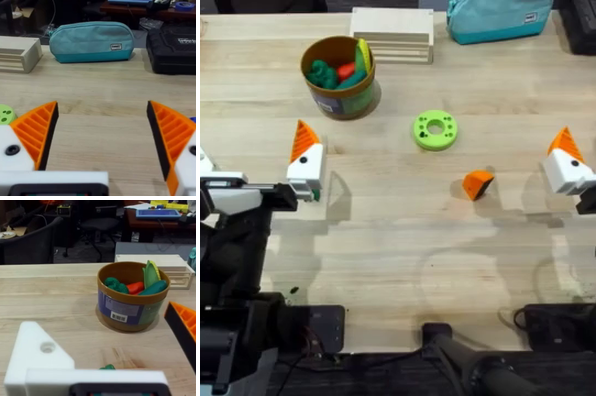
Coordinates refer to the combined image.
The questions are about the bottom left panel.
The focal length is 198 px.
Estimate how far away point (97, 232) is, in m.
3.03
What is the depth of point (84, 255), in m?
2.83
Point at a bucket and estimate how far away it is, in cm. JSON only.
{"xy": [132, 301], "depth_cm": 34.5}
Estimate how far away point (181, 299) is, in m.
0.49
